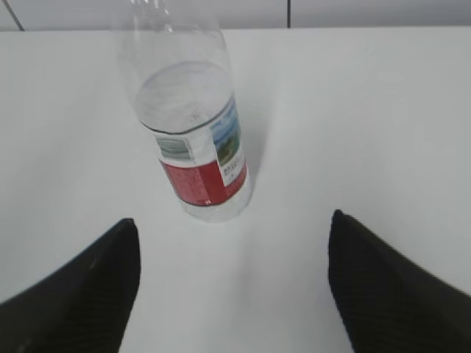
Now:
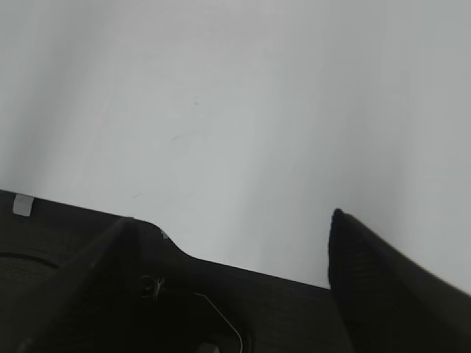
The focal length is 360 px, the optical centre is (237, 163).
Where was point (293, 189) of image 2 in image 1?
out of view
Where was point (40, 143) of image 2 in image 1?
out of view
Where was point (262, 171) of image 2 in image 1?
out of view
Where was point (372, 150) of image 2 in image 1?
out of view
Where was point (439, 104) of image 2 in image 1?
out of view
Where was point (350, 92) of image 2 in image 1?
out of view
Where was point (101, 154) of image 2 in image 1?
out of view
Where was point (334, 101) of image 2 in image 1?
out of view
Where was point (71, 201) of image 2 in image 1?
out of view
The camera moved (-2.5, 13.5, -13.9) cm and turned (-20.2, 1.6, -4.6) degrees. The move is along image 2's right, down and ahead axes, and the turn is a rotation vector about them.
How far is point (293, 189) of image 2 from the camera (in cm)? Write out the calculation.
In image 1: out of view, so can't triangulate
Estimated depth ≈ 37.4 cm
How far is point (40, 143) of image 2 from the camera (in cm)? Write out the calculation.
In image 1: out of view, so can't triangulate
Estimated depth ≈ 41.3 cm
